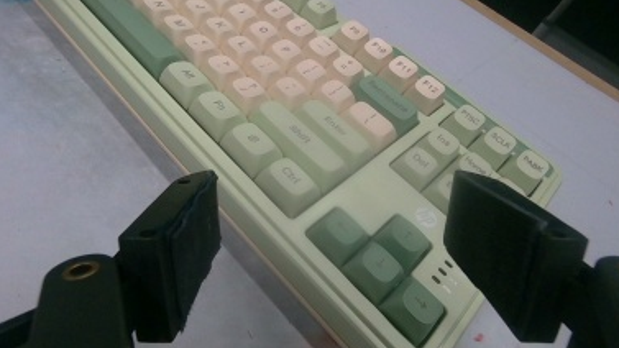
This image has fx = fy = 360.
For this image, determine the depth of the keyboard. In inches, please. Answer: roughly 6.8 inches
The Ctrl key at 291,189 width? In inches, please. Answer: roughly 0.9 inches
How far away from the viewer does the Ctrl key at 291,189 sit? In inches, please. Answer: roughly 5.5 inches
